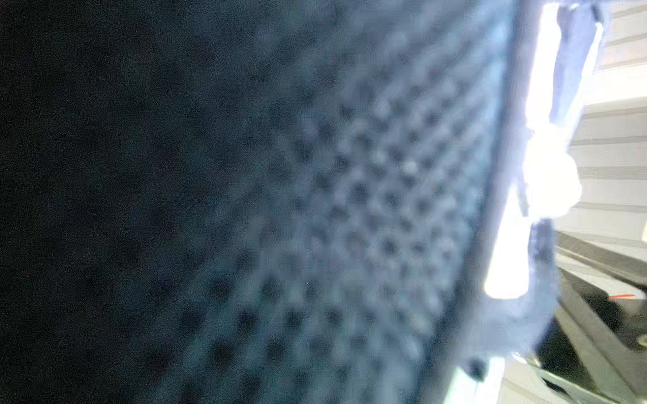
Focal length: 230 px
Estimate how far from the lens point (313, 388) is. 6.4 cm
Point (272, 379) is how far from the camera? 7.0 cm
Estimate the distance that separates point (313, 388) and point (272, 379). 1.5 cm
